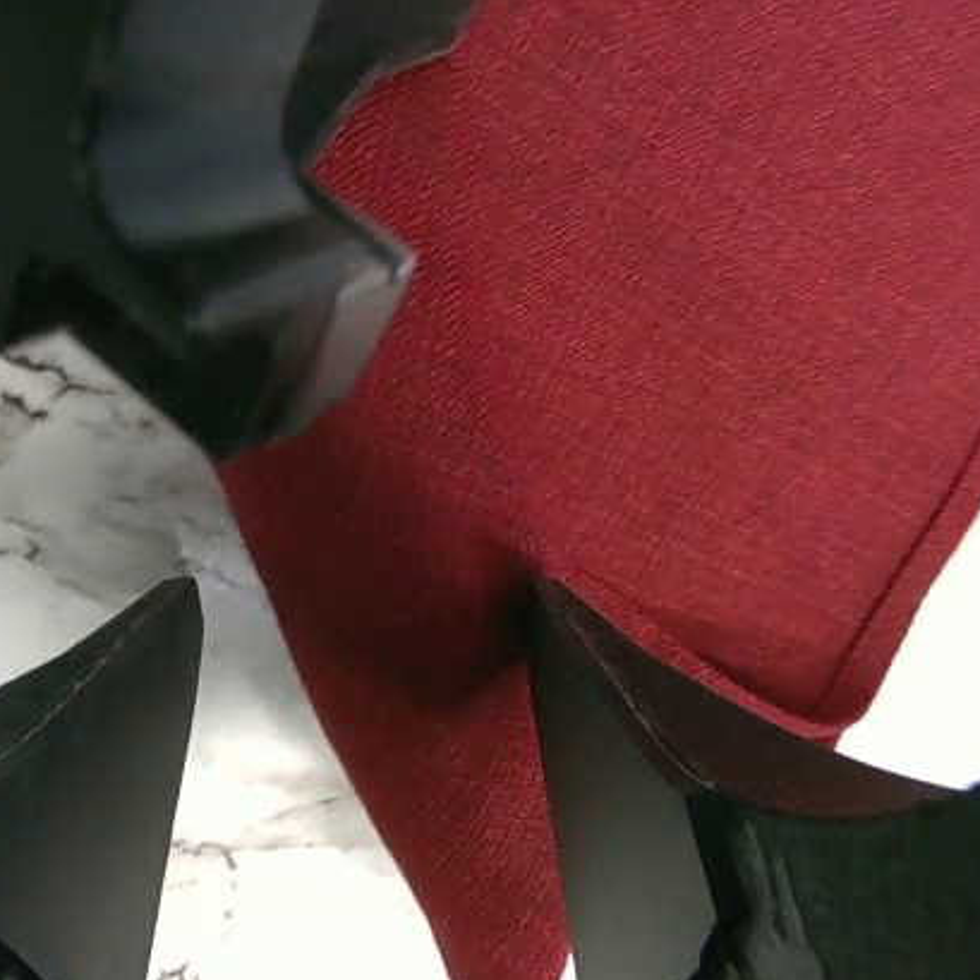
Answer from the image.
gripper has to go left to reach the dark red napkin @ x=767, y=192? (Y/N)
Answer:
N
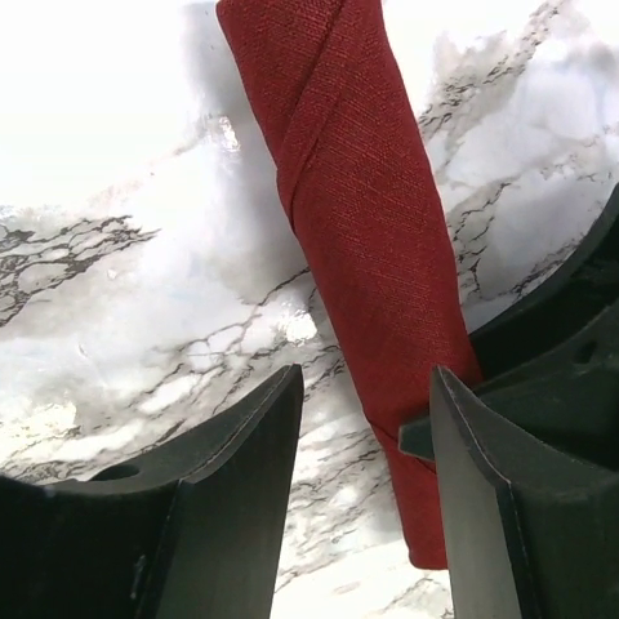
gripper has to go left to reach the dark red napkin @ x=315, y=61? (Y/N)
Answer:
Y
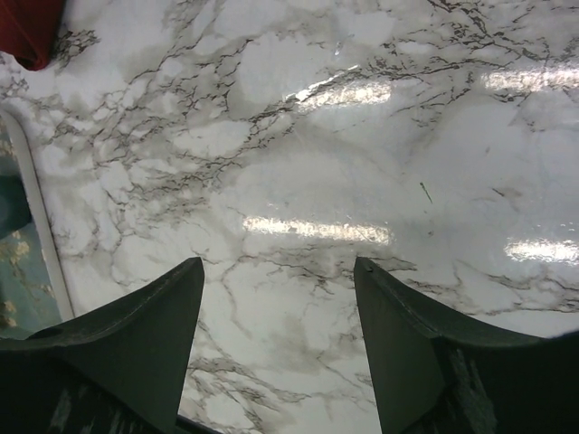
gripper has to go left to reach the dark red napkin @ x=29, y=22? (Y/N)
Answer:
Y
